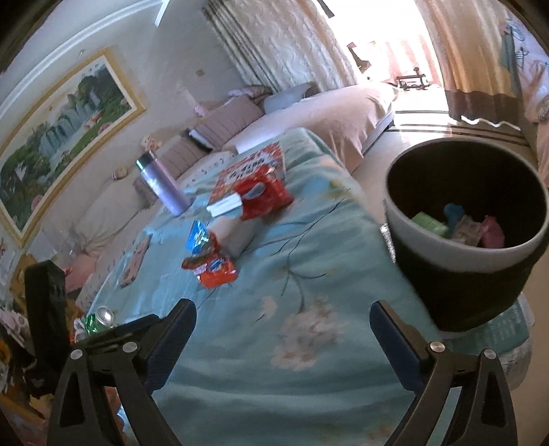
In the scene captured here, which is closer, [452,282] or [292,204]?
[452,282]

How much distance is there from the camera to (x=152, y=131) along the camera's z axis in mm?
1842

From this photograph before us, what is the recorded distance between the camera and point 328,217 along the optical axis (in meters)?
0.251

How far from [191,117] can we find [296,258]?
2.365 meters

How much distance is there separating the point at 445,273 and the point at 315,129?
39.15 inches

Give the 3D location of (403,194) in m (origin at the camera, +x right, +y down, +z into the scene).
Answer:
(0.156, -0.037, 0.233)

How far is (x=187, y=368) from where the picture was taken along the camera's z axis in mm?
178

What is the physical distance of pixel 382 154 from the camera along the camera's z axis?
3.870ft

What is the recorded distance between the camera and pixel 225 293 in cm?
24.2

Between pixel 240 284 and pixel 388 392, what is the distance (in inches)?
7.43

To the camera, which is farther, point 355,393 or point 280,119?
point 280,119

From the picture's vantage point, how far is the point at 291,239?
0.257 metres

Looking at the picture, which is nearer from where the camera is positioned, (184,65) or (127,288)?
(127,288)

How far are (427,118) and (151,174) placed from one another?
1868 mm

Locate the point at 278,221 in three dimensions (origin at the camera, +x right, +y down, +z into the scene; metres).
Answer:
(0.005, -0.001, 0.295)

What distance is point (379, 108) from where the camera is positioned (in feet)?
3.767

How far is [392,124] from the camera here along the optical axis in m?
1.446
